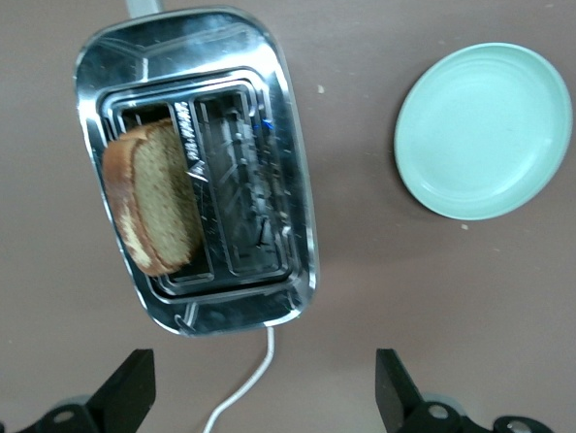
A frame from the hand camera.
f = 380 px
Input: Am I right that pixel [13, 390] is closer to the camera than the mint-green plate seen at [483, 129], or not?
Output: no
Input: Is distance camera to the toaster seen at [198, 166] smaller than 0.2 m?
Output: no
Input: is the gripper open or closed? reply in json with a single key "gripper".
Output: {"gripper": "open"}
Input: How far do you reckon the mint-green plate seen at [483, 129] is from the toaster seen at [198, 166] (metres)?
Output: 0.346
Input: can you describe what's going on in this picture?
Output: a shiny metal toaster with a slice of bread sticking out of one slot sits on a brownish surface, with an empty mint-green plate off to the right. a white cord runs from the toaster toward the bottom of the photo. two black gripper fingers poke in along the bottom edge.
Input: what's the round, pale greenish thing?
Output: it's an empty plate.
